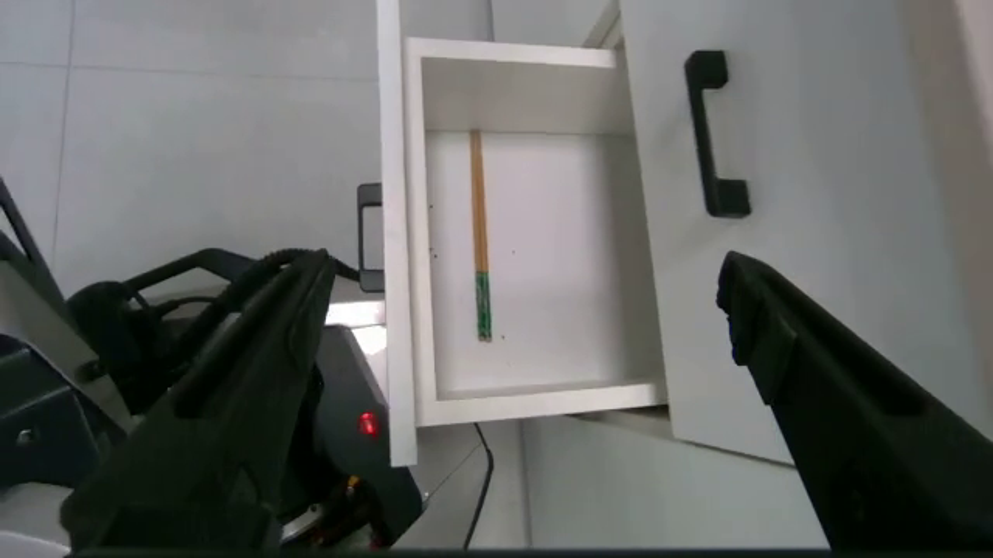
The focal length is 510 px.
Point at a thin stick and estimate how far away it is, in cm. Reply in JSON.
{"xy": [484, 318], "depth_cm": 50.8}
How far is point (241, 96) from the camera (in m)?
0.880
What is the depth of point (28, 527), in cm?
19.6
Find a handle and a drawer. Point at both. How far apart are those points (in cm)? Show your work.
Handle: pixel (725, 191), depth ~ 27.6 cm
Drawer: pixel (570, 358), depth ~ 50.3 cm
Gap across the image ~ 13.7 cm
Depth gap = 50.3 - 27.6 = 22.7 cm
Distance = sqrt(gap across the image**2 + depth gap**2) = sqrt(13.7**2 + 22.7**2) = 26.5 cm
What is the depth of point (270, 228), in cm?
85.0
